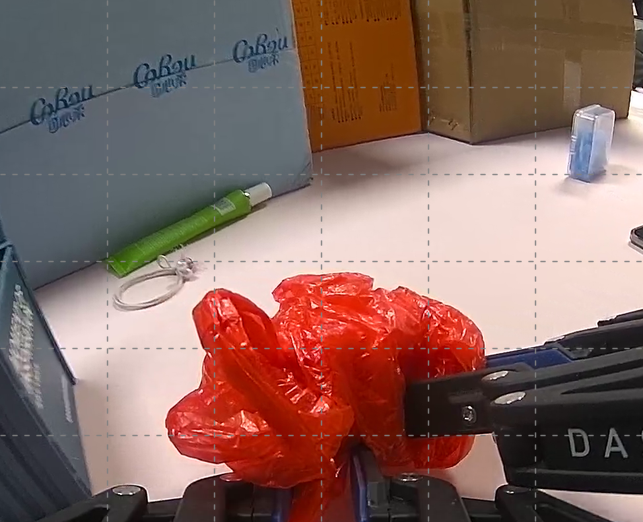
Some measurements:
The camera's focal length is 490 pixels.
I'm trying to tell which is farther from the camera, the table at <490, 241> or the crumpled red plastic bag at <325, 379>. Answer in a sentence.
The table is the more distant one.
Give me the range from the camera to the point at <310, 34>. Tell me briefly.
Roughly 54.8 cm from the viewpoint.
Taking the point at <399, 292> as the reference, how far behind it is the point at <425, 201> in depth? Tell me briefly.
27.1 cm farther.
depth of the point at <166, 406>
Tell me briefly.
About 23.9 cm from the camera.
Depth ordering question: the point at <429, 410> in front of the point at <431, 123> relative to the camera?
yes
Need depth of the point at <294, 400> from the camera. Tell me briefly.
12.3 cm.
